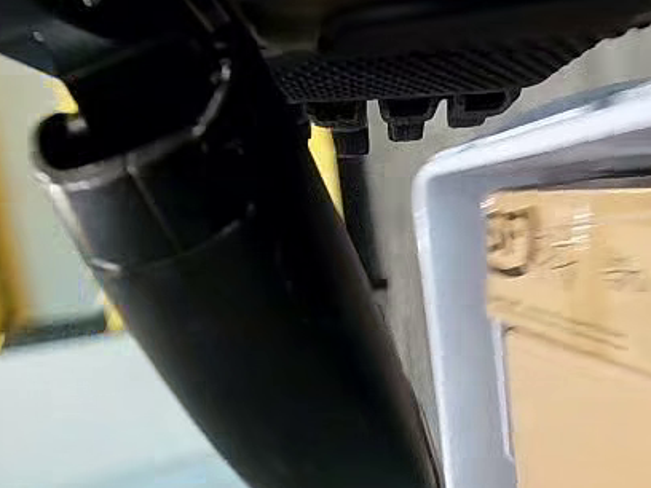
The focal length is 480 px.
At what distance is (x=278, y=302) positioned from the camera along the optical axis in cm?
6.5

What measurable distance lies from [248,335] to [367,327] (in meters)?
0.018

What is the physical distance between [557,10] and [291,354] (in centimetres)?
5.8

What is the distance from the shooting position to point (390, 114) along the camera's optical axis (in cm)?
13.7

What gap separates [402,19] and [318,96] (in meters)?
0.034

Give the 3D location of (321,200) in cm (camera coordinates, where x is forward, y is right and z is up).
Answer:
(6.8, -0.1, 0.6)

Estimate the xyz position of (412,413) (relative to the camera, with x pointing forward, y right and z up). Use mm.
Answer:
(79, 15, -29)

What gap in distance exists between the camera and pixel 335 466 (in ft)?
0.242

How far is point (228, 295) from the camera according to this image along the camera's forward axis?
0.208ft

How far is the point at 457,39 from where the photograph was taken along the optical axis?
0.226ft

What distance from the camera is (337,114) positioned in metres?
0.122

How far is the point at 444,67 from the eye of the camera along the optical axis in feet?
0.265

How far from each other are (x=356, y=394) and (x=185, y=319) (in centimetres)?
2.7

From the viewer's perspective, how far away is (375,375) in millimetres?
73

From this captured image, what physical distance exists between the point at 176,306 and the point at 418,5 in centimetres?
4.9

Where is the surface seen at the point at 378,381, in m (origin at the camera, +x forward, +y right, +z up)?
(0.073, 0.008, -0.021)

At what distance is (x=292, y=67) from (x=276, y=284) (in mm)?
37

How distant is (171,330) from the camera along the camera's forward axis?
67 mm
